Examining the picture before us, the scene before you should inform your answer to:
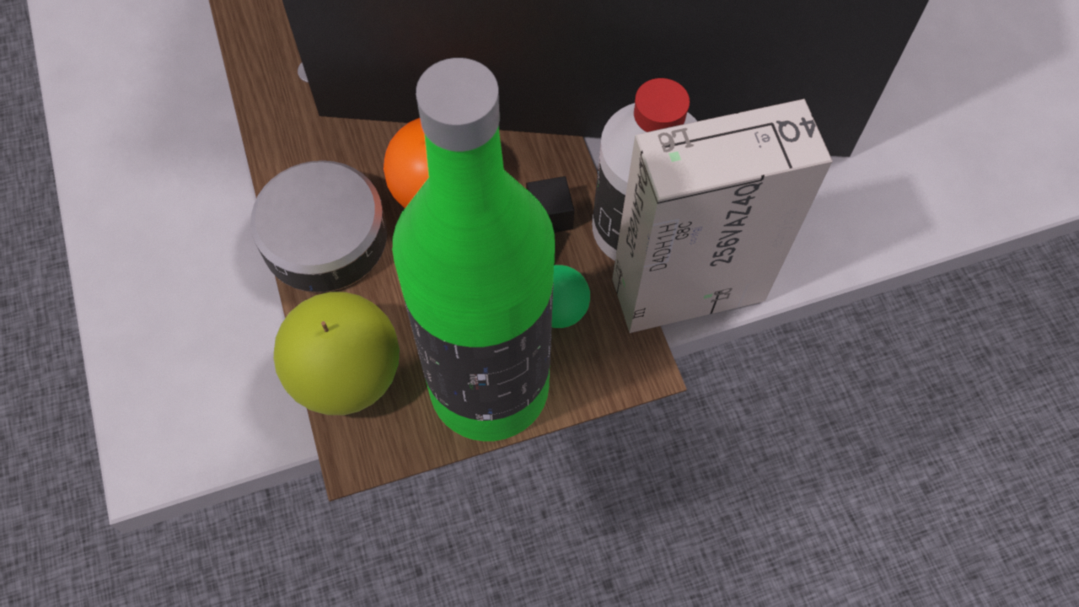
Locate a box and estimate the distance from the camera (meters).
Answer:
[715,212], 0.536 meters

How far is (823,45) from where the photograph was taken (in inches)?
24.23

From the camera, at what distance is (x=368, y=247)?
0.65 meters

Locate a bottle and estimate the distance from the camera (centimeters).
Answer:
(475, 264), 43.9 centimeters

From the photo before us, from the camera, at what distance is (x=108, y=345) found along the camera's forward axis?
65.6cm

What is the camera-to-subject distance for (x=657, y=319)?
0.65 metres

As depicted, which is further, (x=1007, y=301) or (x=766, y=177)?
(x=1007, y=301)

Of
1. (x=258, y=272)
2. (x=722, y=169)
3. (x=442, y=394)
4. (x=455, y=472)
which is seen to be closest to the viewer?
(x=722, y=169)

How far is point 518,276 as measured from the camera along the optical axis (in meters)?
0.45

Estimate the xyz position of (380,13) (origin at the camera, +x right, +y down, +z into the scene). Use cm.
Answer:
(-9.8, -17.9, 62.5)

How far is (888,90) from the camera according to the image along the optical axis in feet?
2.45

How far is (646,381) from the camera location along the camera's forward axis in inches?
25.38

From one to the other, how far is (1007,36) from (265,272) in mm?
575

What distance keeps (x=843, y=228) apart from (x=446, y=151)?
1.303 ft

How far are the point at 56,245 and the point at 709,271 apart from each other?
142.5 centimetres

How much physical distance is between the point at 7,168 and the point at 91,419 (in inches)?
20.21

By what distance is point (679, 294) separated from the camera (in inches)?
24.51

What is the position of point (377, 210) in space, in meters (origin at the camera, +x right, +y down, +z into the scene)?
(-0.105, -0.060, 0.658)

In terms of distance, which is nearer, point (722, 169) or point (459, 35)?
point (722, 169)
